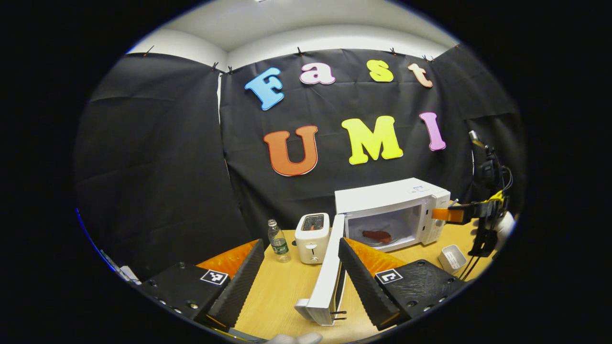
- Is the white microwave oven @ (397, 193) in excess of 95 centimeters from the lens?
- No.
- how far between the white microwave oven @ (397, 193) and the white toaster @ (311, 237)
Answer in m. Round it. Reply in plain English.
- The direct distance between the white microwave oven @ (397, 193) and the white toaster @ (311, 237) works out to 0.34 meters.
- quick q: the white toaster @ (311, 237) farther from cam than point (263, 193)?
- No.
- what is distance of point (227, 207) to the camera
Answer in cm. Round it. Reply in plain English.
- The distance between the lens and point (227, 207) is 75 centimeters.
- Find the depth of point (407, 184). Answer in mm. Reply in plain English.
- Along the camera's viewing axis, point (407, 184) is 528 millimeters out.
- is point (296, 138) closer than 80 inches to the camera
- Yes.
